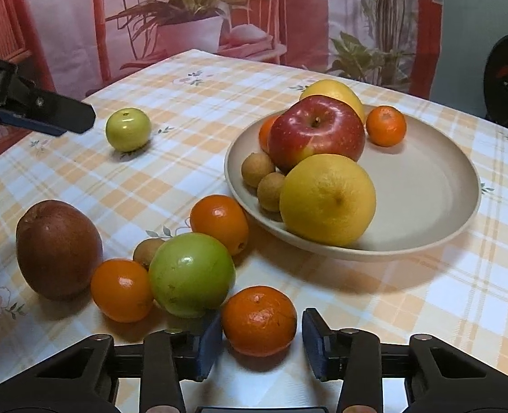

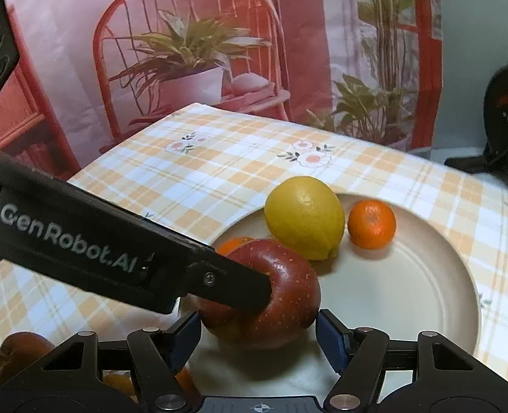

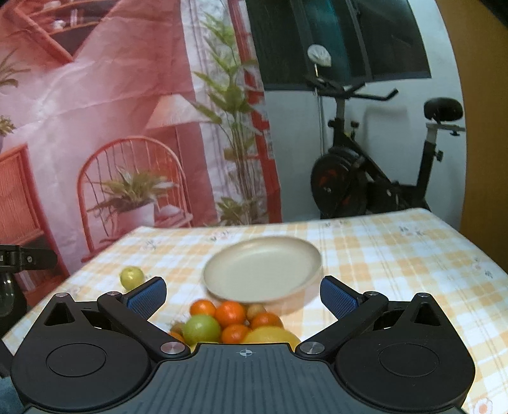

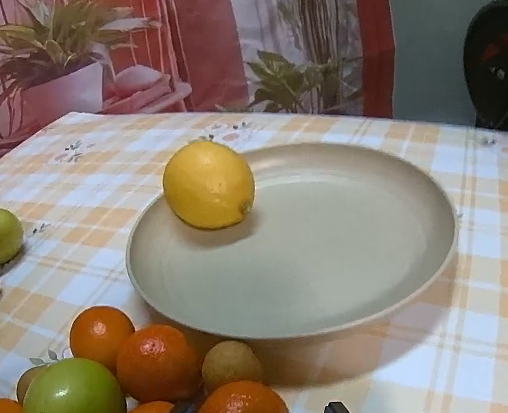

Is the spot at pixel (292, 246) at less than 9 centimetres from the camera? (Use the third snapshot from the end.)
no
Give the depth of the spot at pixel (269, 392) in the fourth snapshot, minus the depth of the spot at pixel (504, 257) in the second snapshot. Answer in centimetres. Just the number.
-4.8
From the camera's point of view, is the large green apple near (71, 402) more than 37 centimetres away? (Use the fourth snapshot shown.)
no
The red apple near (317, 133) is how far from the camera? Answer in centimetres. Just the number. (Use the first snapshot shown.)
21.4
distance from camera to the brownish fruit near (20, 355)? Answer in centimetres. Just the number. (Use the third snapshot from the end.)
13.3
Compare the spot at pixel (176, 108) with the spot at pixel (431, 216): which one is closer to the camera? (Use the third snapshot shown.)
spot at pixel (431, 216)
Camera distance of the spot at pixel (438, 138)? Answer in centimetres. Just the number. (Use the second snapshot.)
115.4
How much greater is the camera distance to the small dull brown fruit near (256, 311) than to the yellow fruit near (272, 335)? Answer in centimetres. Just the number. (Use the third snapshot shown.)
8.0
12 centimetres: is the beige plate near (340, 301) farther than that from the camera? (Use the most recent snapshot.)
yes
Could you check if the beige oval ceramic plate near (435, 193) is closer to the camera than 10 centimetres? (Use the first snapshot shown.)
no
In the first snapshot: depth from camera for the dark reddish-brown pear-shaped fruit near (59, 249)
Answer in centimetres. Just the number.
17.0
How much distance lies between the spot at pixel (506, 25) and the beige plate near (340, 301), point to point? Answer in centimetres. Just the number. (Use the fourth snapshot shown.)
124.5
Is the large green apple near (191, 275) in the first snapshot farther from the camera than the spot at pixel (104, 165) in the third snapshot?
no
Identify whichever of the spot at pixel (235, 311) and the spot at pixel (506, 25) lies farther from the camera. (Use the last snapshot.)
spot at pixel (506, 25)
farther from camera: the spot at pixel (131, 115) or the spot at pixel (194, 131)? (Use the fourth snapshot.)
spot at pixel (131, 115)
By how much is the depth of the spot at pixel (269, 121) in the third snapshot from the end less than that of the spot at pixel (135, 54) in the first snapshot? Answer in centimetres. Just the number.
18.0
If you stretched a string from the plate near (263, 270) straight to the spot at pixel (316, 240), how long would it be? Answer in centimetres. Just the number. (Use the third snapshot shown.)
14.7
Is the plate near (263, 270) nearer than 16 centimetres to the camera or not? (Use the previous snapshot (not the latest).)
no
